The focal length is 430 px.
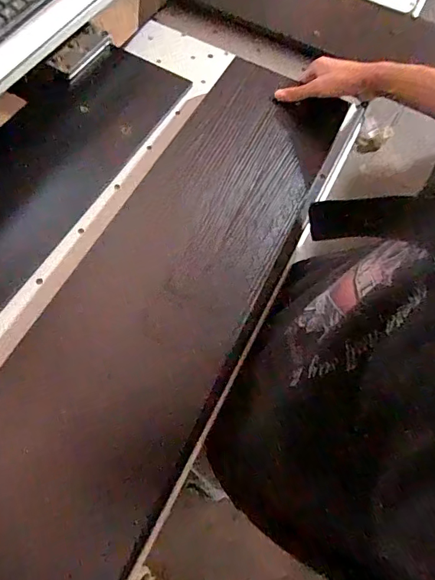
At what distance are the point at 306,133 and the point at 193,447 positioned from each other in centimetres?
48.4

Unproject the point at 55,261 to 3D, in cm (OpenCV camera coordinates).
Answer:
(-23.7, -4.4, 59.6)

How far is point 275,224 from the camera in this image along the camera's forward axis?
1.993 ft

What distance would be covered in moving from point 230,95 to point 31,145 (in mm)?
336

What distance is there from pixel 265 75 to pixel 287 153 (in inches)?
6.79

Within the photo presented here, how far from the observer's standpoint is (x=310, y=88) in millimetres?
682

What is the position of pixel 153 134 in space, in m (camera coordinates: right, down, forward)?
(-0.113, -0.273, 0.719)

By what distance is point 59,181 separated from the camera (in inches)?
27.40

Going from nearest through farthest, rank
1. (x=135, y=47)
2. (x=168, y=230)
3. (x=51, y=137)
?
1. (x=168, y=230)
2. (x=51, y=137)
3. (x=135, y=47)

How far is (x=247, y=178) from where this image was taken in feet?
2.076

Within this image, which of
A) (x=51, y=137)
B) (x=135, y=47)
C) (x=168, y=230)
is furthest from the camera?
(x=135, y=47)

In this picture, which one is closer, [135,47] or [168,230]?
[168,230]

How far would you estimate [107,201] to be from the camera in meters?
0.648

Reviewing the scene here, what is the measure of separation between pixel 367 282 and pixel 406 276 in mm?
93

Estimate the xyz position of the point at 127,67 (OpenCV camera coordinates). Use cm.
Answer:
(-17.0, -42.3, 76.0)

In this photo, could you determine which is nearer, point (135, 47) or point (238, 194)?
point (238, 194)

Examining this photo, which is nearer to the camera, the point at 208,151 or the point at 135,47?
the point at 208,151

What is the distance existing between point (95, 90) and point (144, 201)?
0.295m

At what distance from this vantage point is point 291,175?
2.119ft

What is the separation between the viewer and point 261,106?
0.695m

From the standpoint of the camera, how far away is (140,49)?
0.790 m

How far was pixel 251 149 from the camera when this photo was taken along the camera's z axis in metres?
0.655

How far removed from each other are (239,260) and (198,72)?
439 mm
